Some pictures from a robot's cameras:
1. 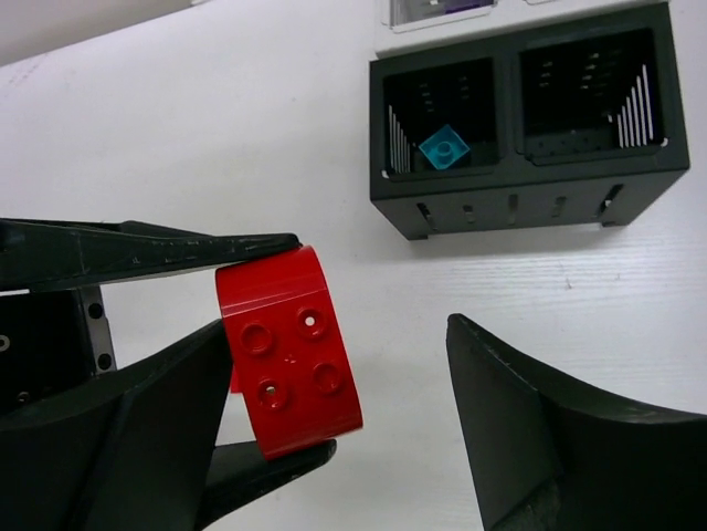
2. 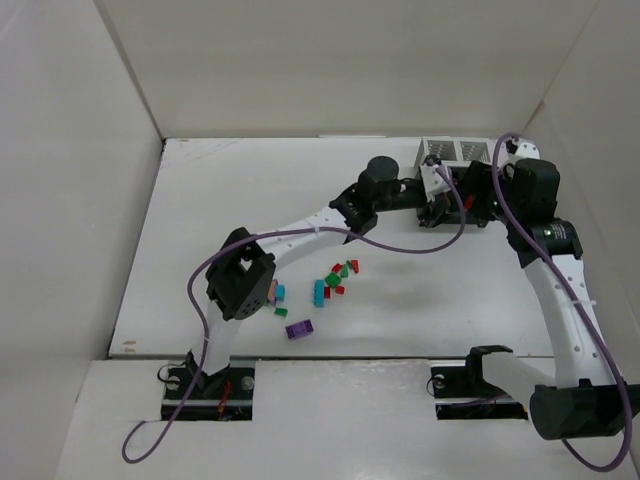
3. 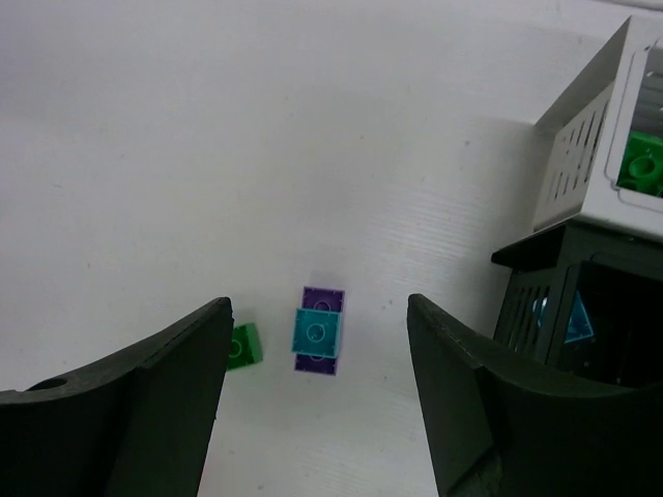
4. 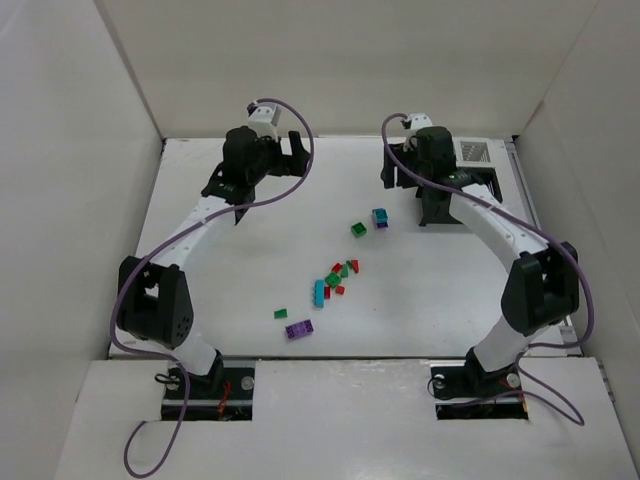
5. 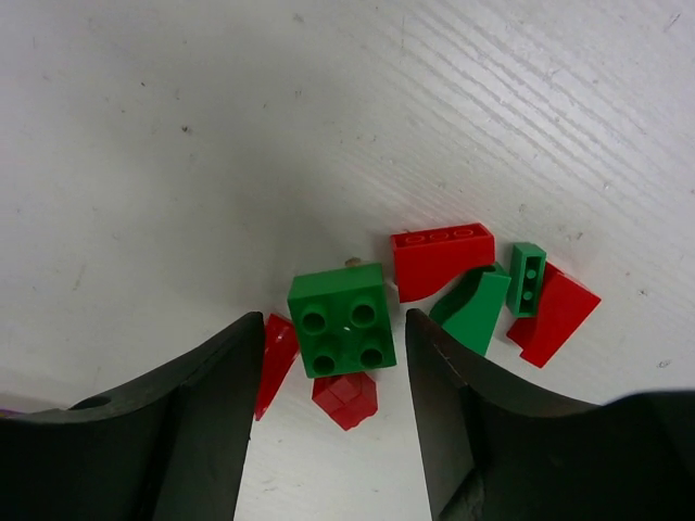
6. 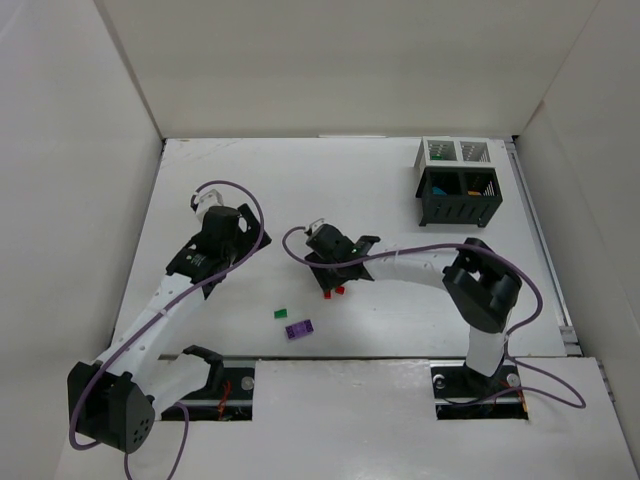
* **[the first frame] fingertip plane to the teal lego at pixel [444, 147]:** 0.242 m
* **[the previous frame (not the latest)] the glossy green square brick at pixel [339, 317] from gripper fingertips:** 0.012 m
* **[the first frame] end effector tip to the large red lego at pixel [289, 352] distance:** 0.028 m
